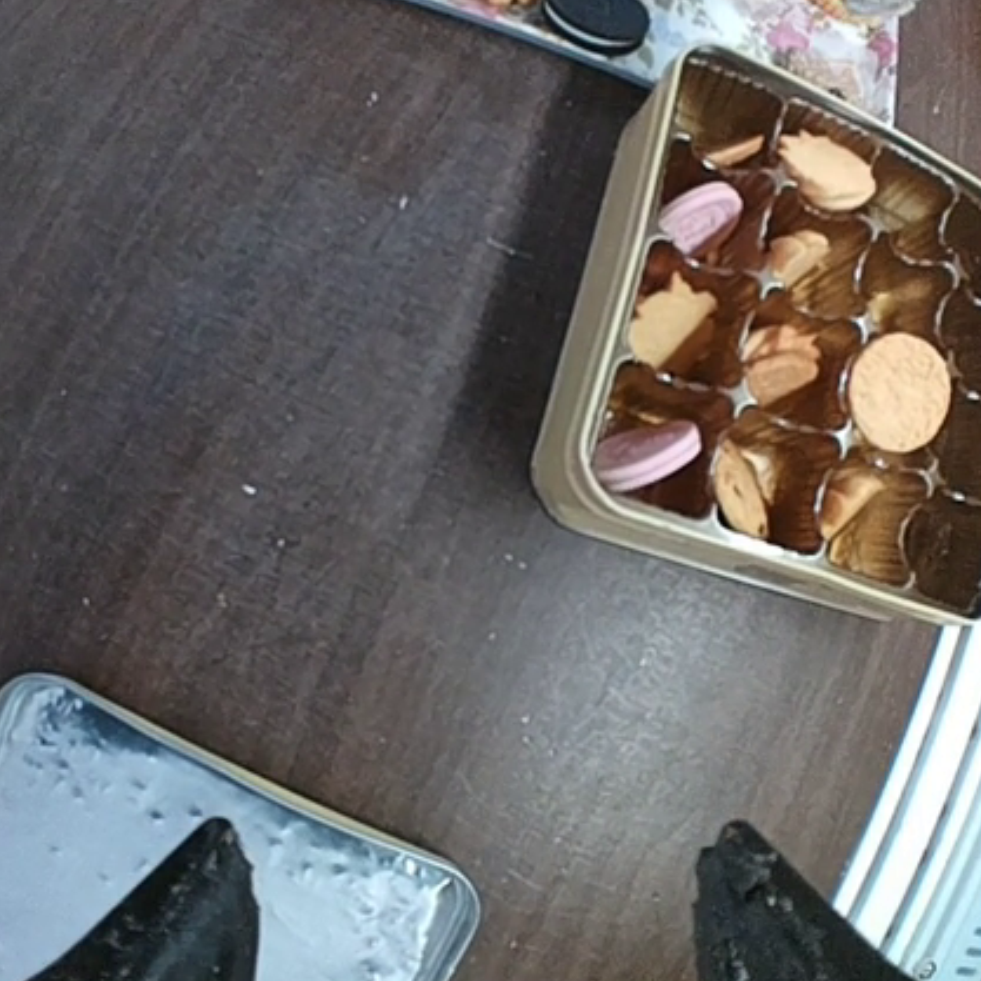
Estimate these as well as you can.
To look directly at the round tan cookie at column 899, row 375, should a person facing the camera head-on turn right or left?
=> Left
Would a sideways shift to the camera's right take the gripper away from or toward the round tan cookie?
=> Toward
